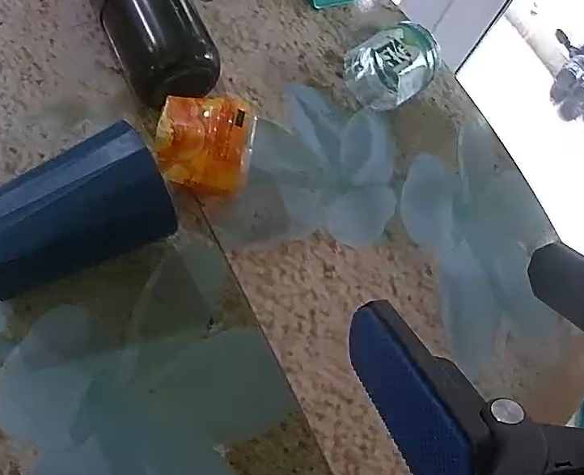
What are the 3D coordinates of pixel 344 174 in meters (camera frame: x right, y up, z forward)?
(0.043, 0.049, 0.396)

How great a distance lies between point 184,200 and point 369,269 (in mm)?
146

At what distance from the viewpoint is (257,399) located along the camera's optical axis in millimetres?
305

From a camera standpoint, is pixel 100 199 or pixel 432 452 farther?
pixel 100 199

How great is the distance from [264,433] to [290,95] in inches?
10.54

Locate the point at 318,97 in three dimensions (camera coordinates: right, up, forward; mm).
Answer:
(26, 119, 420)

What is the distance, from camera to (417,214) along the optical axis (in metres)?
0.407

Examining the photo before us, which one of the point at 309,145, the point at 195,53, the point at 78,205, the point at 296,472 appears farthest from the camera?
the point at 309,145

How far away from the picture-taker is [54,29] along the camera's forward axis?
35.6cm

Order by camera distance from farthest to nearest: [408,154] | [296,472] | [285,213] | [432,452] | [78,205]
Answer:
[408,154]
[285,213]
[296,472]
[78,205]
[432,452]

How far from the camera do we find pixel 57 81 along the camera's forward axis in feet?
1.111

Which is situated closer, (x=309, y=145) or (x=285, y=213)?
(x=285, y=213)

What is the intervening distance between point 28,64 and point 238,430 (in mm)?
316

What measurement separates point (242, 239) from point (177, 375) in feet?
0.338

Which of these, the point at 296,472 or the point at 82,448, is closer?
the point at 82,448

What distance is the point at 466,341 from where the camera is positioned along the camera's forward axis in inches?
14.82

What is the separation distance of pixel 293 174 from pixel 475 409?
0.308 meters

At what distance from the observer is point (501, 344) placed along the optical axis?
0.389 meters

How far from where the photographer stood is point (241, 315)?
1.057 ft

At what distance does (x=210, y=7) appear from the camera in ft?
1.389

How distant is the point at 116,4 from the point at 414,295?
31.3 cm

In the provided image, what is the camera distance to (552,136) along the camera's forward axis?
6.108 ft

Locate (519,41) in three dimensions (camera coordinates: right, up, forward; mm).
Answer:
(1145, 848, 2072)
